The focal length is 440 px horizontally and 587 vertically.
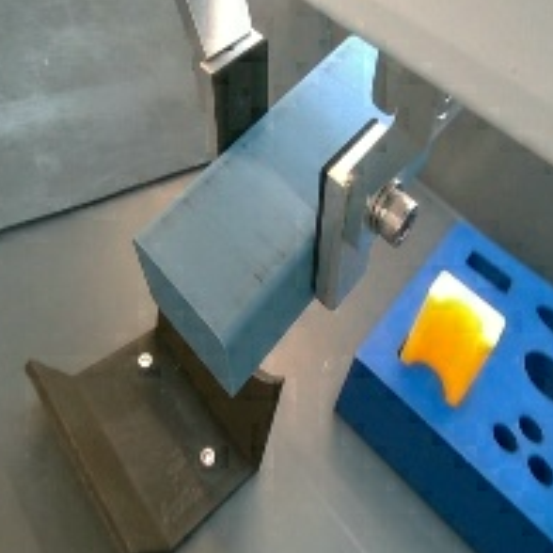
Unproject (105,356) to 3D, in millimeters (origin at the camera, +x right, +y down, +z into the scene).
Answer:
(-127, 45, 322)

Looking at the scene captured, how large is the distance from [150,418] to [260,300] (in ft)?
0.693

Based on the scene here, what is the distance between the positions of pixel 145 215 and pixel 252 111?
0.313 m

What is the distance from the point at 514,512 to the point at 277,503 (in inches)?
6.00

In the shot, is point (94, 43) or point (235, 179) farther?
point (94, 43)

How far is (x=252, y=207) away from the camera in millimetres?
130

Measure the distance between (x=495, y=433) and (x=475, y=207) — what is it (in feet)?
1.035

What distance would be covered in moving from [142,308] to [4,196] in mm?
145

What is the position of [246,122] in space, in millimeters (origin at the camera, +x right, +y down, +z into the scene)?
(-10, -39, 153)

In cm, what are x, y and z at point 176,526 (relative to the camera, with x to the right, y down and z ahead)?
(-6.1, 11.5, 26.1)

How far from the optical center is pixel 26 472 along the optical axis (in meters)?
0.265

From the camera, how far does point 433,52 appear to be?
0.240ft

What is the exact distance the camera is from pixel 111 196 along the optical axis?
44.5cm

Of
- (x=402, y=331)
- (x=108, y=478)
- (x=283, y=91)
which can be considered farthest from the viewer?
(x=283, y=91)

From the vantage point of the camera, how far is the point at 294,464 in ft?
1.031

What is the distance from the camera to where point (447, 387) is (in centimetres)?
31.8

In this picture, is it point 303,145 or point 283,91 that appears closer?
point 303,145

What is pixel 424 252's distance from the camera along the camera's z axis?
521 mm

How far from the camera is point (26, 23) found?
0.405 metres

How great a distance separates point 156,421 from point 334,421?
13.7 centimetres

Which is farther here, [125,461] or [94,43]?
[94,43]

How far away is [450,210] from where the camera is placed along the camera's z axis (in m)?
0.594

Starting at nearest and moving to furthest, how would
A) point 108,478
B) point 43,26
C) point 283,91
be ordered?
1. point 108,478
2. point 43,26
3. point 283,91
